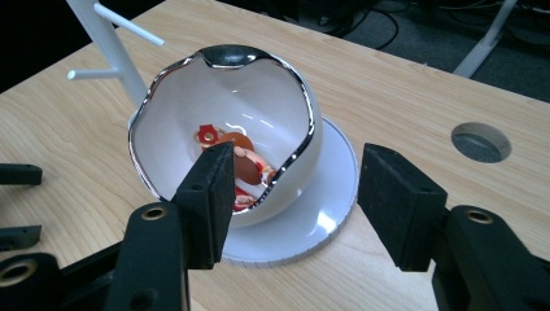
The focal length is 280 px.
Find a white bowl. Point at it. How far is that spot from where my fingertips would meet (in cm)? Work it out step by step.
Where the fingertips would meet: at (296, 171), depth ≈ 11.2 cm
White bowl: at (234, 88), depth ≈ 24.6 cm
Forward = object depth - fingertip depth = 24.6 - 11.2 = 13.4 cm
Right of the fingertips ≈ -4.4 cm
Down from the fingertips ≈ -6.5 cm
Total distance = √(forward² + right² + down²) = √(13.4² + (-4.4)² + (-6.5)²) = 15.5 cm
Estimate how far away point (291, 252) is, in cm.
20.8
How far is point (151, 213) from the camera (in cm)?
6.9
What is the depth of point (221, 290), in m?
0.211
